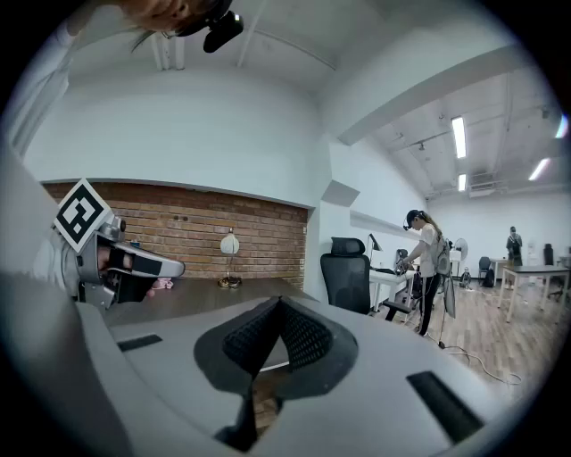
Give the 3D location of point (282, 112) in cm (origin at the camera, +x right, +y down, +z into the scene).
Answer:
(-0.3, -121.5, 112.9)

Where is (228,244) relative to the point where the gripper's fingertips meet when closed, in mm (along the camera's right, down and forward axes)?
(-353, 42, 759)

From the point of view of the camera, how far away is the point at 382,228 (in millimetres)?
2015

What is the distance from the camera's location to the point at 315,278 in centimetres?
112.7

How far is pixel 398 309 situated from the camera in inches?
29.06

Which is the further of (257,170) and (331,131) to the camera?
(331,131)

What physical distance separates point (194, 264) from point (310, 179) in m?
1.213

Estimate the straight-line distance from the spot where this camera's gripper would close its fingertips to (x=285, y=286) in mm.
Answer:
917

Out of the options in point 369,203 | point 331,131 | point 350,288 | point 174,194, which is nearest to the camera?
point 174,194

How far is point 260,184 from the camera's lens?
997 millimetres

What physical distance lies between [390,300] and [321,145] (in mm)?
1721

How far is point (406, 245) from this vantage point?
2576 mm

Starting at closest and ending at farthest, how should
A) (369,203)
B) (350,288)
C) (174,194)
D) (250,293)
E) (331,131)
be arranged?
1. (250,293)
2. (174,194)
3. (350,288)
4. (331,131)
5. (369,203)

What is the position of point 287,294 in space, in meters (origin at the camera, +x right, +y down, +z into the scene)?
(0.032, 0.402, 0.798)

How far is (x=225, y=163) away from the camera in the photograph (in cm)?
88.2

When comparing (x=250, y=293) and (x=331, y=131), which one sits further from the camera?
(x=331, y=131)

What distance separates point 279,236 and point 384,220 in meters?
1.723

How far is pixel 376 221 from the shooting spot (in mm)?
1790

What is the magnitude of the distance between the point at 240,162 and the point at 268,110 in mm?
705

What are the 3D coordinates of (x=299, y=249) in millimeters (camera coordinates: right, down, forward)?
(159, 187, 1272)

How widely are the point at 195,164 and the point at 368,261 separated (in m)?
1.620

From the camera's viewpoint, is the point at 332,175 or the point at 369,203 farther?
the point at 369,203

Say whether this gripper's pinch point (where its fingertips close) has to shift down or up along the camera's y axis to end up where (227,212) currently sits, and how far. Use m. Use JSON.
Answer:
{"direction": "up", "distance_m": 0.187}

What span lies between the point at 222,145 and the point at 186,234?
71.9cm

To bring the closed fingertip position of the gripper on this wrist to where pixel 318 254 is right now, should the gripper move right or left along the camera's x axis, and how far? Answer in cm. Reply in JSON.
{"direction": "right", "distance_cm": 31.2}

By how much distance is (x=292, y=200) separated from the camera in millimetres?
1111

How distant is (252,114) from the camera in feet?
3.248
